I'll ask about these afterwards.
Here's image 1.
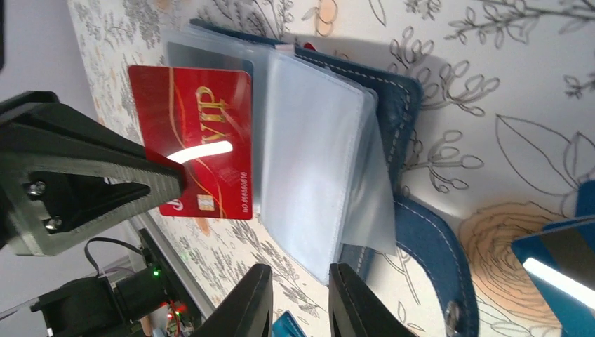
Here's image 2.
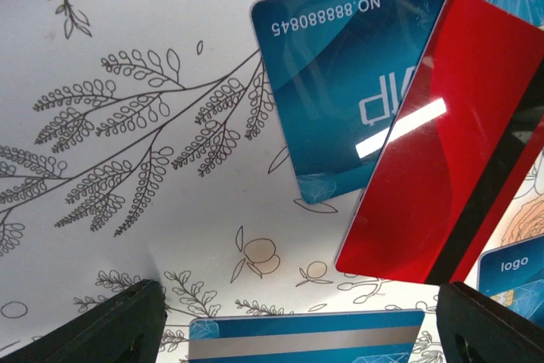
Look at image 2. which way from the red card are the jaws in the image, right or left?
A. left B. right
A
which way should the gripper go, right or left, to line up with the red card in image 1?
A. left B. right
A
